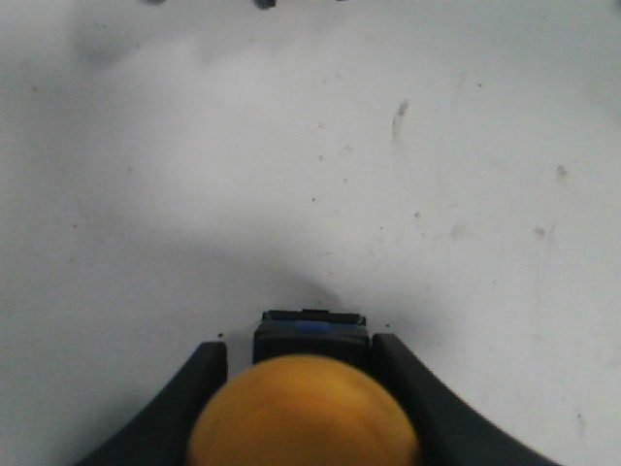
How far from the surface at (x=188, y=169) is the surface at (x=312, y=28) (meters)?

0.065 metres

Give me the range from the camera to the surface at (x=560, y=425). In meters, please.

0.155 metres

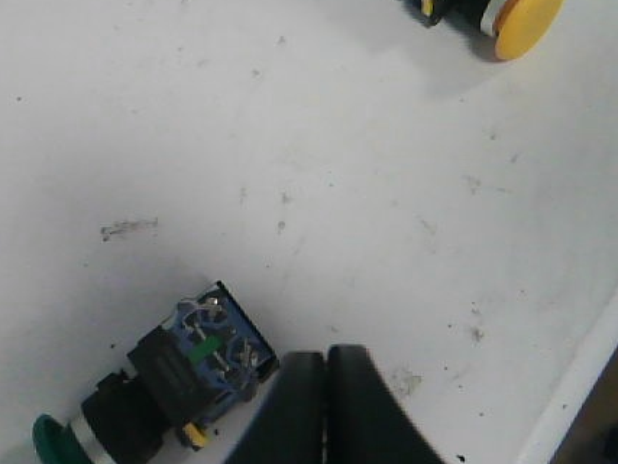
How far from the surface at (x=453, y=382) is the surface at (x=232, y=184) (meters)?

0.114 metres

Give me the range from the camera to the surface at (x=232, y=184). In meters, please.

0.287 metres

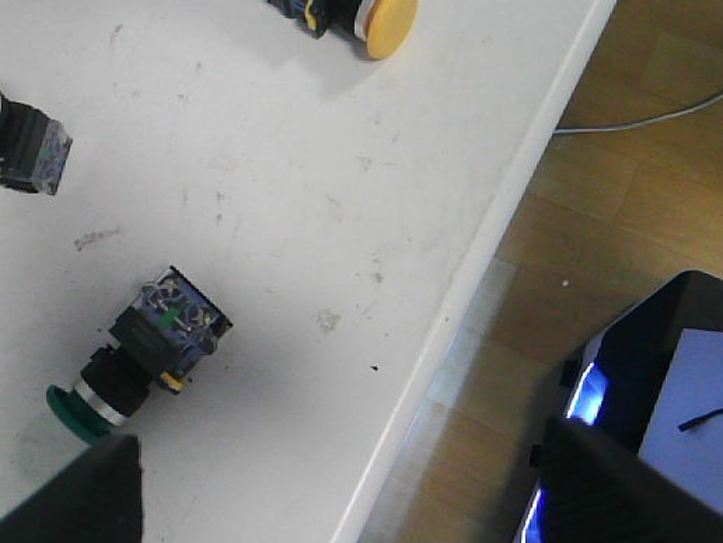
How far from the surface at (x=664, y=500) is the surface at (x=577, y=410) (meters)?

0.904 metres

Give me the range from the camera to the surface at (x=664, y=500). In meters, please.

0.080 metres

